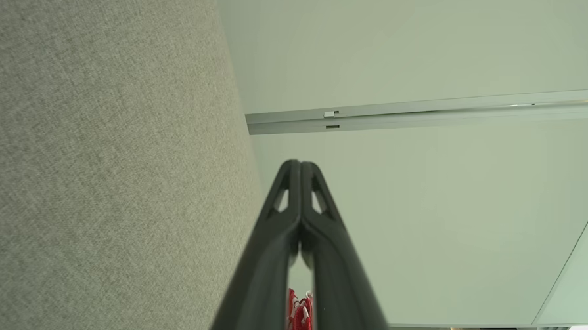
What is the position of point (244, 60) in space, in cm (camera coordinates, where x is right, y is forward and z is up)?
(-11.8, 75.8, 25.4)

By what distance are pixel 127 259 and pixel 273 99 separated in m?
0.662

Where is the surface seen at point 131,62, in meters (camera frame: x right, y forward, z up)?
(-0.107, 0.204, 0.068)

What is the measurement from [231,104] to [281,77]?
1.356 feet

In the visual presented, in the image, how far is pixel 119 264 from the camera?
0.193 meters

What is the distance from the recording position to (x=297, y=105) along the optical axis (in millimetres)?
827

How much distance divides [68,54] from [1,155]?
0.061 metres

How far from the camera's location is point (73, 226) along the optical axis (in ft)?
0.529

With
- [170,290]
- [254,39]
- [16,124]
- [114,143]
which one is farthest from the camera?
[254,39]

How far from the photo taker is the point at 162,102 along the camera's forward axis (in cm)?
23.8

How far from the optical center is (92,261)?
0.173m

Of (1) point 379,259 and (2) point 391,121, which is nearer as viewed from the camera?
(2) point 391,121

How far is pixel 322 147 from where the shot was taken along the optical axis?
0.889m

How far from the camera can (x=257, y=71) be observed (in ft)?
2.538

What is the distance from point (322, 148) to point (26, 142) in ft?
2.571

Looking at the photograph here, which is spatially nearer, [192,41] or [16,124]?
[16,124]

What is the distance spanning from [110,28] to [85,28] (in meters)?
0.020

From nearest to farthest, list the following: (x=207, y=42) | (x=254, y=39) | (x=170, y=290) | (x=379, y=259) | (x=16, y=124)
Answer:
(x=16, y=124), (x=170, y=290), (x=207, y=42), (x=254, y=39), (x=379, y=259)

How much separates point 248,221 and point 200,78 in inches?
8.18

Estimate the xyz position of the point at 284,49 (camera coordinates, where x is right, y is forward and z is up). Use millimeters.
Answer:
(-22, 737, 273)

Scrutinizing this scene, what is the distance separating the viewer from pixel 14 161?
0.131 metres

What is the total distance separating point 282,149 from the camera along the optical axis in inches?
35.72

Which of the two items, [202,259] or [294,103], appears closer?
[202,259]
